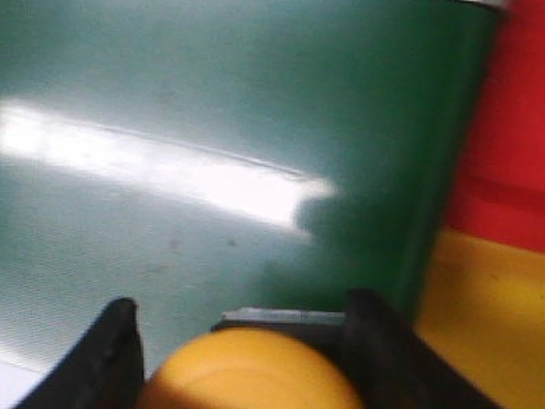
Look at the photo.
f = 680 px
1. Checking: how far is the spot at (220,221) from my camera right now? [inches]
9 inches
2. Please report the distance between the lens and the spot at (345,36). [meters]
0.22 meters
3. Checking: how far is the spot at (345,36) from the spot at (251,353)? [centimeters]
15 centimeters
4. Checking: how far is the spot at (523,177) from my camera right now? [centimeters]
27 centimeters
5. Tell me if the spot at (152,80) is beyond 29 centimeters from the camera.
no
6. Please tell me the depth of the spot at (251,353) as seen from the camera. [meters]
0.09 meters
